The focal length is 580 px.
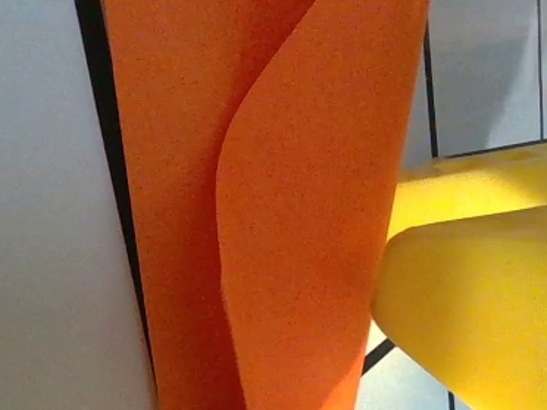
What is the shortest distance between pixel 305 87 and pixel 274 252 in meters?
0.028

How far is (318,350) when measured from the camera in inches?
3.98

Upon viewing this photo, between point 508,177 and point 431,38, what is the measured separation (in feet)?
0.173

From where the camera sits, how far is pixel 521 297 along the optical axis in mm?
72

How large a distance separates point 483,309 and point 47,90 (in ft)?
0.200

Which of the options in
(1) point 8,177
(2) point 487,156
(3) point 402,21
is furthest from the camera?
(2) point 487,156

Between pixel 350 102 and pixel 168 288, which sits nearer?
pixel 168 288

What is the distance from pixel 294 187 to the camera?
3.81 inches

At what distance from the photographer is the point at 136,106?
0.079 m

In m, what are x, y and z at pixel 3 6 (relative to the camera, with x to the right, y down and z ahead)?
(-0.031, -0.023, 0.066)

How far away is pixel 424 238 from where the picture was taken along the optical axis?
0.081 metres

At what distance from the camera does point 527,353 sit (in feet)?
0.234

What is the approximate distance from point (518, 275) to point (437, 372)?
1.8 centimetres

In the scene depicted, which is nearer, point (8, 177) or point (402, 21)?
point (8, 177)

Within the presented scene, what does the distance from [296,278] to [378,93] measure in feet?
0.122

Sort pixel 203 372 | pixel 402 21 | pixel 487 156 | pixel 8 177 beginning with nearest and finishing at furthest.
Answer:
pixel 8 177, pixel 203 372, pixel 402 21, pixel 487 156

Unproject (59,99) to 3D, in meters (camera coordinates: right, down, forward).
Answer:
(-0.026, -0.013, 0.072)

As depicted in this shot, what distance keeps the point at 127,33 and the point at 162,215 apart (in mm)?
25

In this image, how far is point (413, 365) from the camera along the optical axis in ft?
0.494

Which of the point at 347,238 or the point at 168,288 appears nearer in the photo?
the point at 168,288

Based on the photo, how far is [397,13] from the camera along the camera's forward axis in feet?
0.364

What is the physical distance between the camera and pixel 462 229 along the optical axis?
0.262ft

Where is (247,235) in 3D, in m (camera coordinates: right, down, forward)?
(-0.004, 0.005, 0.092)
